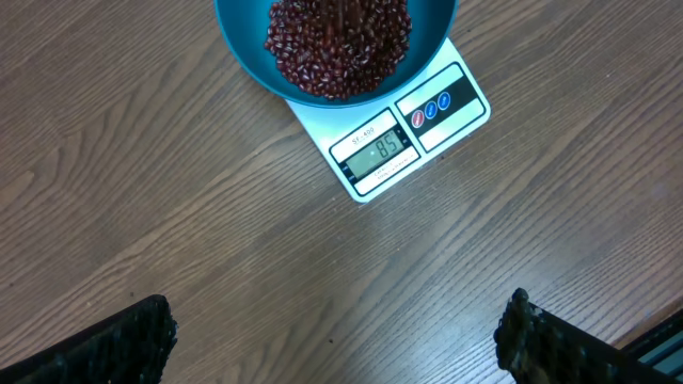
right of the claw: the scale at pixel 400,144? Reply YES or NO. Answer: YES
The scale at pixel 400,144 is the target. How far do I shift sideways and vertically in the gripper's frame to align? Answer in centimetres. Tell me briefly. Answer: Go 5.4 cm to the right and 2.9 cm down.
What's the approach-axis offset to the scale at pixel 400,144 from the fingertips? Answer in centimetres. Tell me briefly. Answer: 23.7 cm ahead.
